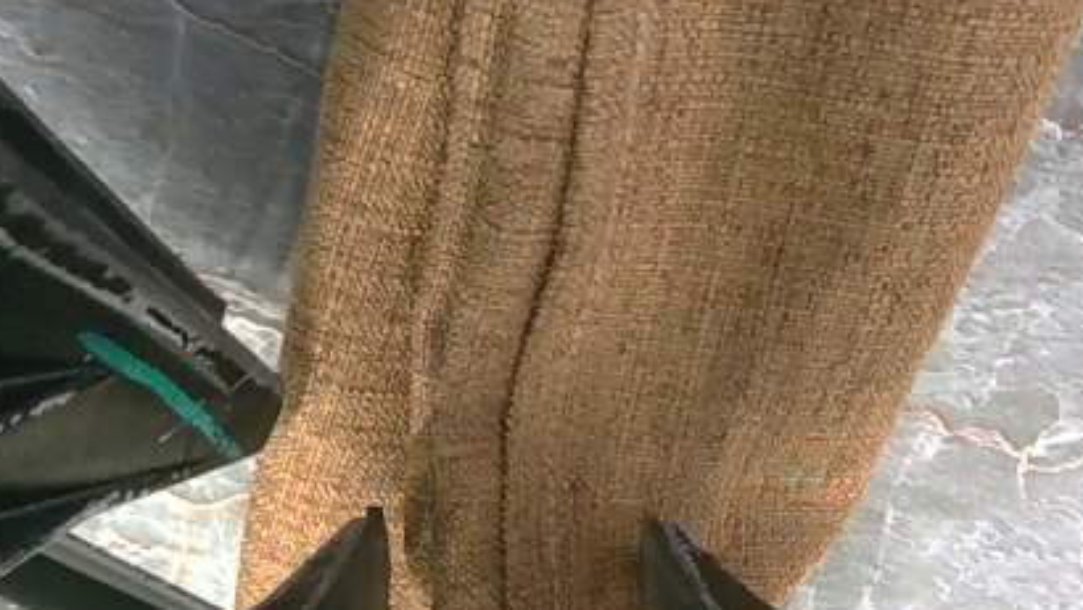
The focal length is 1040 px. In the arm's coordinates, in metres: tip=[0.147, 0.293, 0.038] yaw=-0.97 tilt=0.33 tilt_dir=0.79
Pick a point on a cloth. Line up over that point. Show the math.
Cloth: at (703, 35)
Spot straight below the gripper: (512, 540)
Offset right in the picture ≈ 0.023 m
Offset up in the picture ≈ 0.068 m
Picture right, in the arm's axes = (cos(yaw), sin(yaw)) = (cos(-0.97), sin(-0.97)) = (0.565, -0.825)
Picture up, in the arm's axes = (-sin(yaw), cos(yaw)) = (0.825, 0.565)
Move = offset right × picture right + offset up × picture up = 0.023 × (0.565, -0.825) + 0.068 × (0.825, 0.565) = (0.069, 0.019) m
Goal = tip + move = (0.147, 0.293) + (0.069, 0.019) = (0.216, 0.312) m
Length of the move = √(0.069² + 0.019²) = 0.072 m
Lined up to begin with (within 0.02 m)? 0.072 ≥ 0.02, so no
